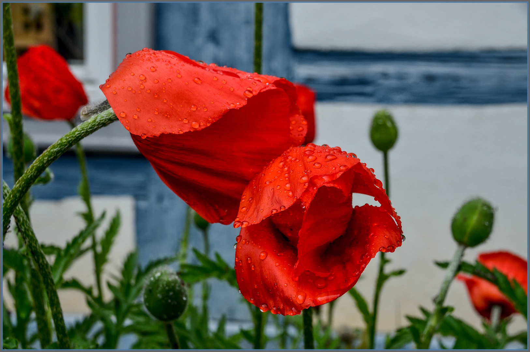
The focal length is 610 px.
| estimated 3D distance, the green leaf seen at (72, 250) to the crinkled red petal seen at (177, 93) | 13.8 cm |
| camera range to the crinkled red petal seen at (177, 93) | 20.3 cm |
| the green seed pod seen at (165, 295) or the green leaf seen at (72, 250) nearer camera | the green seed pod |
| point (63, 255) to point (212, 98) depth separation | 10.3 cm |
| the green flower stem seen at (381, 265) depth estimate | 31.8 cm |
| camera-to-point (160, 301) distance | 25.7 cm |
| point (213, 160) camera depth | 21.1 cm |
